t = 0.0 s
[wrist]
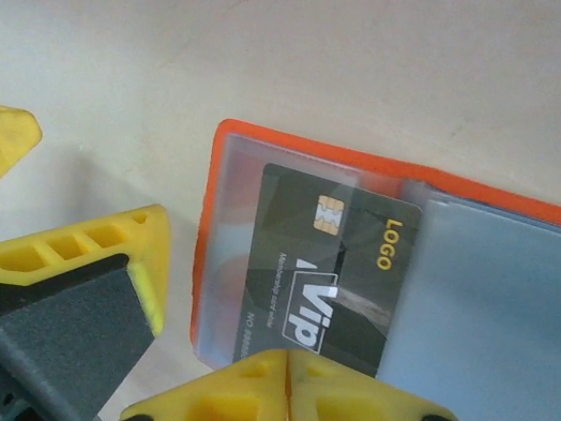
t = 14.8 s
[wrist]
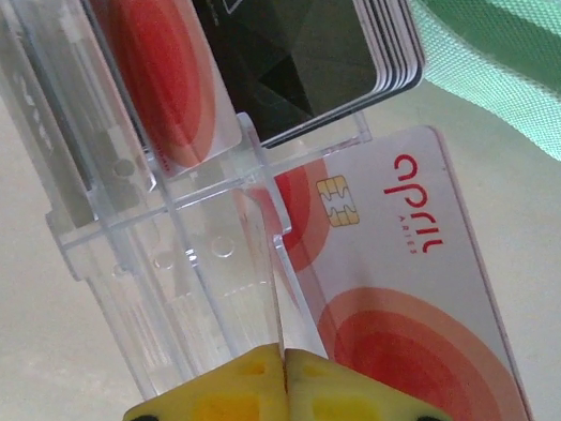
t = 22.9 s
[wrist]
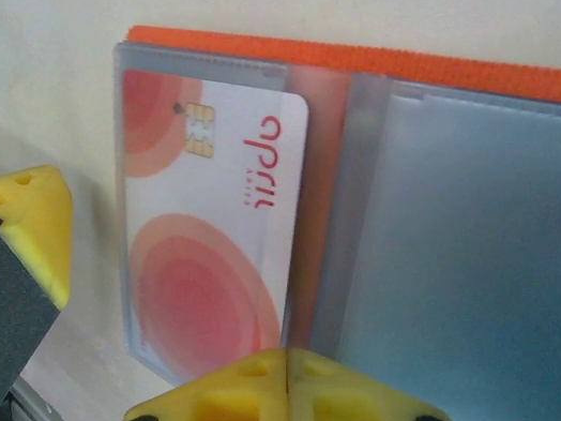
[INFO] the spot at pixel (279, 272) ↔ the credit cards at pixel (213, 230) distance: 0.021 m
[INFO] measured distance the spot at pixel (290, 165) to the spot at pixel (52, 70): 0.099 m
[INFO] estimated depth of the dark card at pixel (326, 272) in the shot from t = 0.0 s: 0.143 m
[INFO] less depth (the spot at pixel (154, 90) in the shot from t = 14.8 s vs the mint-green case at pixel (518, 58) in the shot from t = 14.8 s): the spot at pixel (154, 90) in the shot from t = 14.8 s
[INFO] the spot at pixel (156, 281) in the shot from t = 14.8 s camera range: 0.180 m
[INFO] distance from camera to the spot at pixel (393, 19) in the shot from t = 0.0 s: 0.125 m
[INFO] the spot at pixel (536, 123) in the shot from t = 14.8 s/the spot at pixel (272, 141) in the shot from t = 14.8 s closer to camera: the spot at pixel (272, 141) in the shot from t = 14.8 s
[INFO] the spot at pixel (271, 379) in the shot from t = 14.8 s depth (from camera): 0.075 m
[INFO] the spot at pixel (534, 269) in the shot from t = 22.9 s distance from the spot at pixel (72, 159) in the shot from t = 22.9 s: 0.141 m
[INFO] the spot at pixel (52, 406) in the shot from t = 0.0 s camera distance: 0.111 m
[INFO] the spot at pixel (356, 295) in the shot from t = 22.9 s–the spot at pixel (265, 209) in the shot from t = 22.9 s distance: 0.028 m
